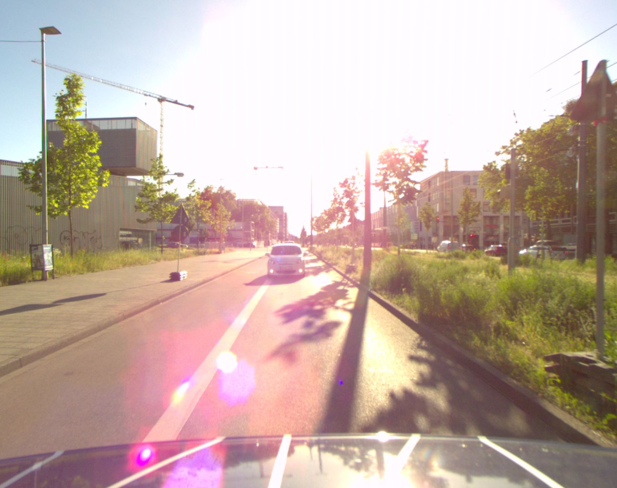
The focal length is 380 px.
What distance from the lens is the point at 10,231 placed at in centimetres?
2113

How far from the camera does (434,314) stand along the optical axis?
20.9 ft

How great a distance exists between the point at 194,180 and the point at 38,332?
35227 mm

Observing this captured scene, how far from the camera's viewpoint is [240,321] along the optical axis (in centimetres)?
805

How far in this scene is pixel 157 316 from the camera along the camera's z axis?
339 inches

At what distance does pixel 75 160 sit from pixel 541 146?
43951 mm

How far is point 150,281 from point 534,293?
41.2 ft

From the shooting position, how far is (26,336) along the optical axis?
625 cm

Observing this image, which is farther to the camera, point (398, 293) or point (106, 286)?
point (106, 286)

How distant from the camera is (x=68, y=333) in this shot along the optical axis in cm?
660

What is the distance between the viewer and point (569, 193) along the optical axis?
136 ft

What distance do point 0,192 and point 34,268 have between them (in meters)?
11.7

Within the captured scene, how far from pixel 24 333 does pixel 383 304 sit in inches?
290

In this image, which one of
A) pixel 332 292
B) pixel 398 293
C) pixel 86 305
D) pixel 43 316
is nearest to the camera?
pixel 43 316

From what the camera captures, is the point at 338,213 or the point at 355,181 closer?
the point at 355,181

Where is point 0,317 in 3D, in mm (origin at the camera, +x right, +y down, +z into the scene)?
(-6465, 1537, 7565)

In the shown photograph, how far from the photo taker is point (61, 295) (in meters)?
10.4

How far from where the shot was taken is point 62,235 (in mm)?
25621

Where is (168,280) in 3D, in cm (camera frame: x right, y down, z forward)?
(-575, 147, 1512)

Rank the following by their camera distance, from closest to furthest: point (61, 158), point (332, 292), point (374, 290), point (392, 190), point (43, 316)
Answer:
point (43, 316)
point (374, 290)
point (332, 292)
point (392, 190)
point (61, 158)

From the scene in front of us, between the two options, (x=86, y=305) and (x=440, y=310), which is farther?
(x=86, y=305)

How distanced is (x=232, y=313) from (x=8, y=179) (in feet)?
67.1

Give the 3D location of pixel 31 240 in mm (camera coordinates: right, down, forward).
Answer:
(-17376, -217, 22785)
